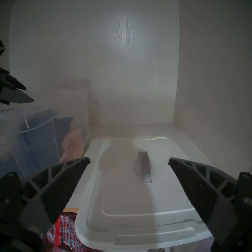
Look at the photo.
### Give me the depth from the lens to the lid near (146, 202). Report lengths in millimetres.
Somewhere near 249 mm.

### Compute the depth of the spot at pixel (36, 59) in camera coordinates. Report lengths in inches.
It's about 23.1 in away.

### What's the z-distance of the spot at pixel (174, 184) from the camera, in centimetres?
The depth is 28.8 cm.

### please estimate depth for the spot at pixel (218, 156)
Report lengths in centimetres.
34.2 cm or so.

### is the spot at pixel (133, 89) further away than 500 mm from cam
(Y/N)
Y

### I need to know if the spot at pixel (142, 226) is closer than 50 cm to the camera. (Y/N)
Y

